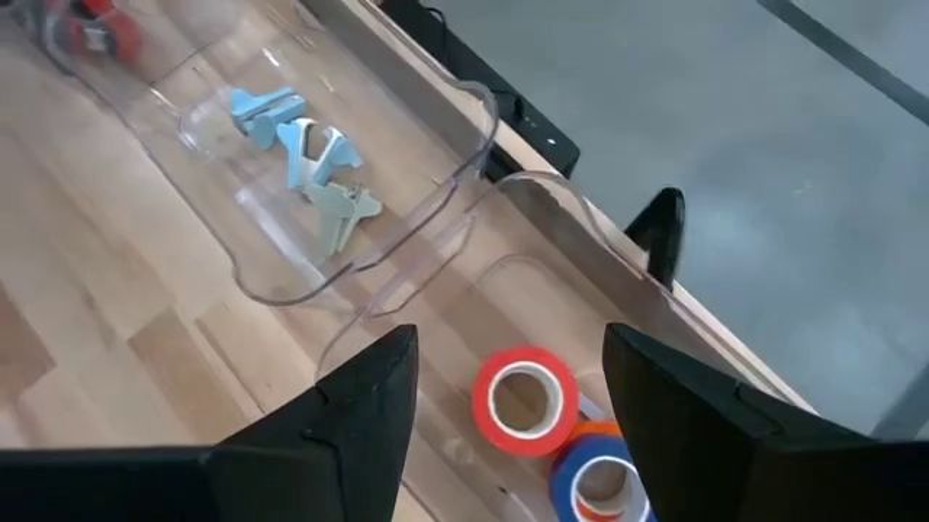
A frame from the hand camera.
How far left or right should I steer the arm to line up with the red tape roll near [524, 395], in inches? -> Right by 1.0 in
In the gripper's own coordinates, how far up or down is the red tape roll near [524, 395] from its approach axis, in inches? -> Down by 5.5 in
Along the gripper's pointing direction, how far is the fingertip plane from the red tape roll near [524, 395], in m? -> 0.167 m
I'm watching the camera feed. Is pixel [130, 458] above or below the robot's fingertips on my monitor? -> Below
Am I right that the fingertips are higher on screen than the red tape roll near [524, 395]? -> Yes
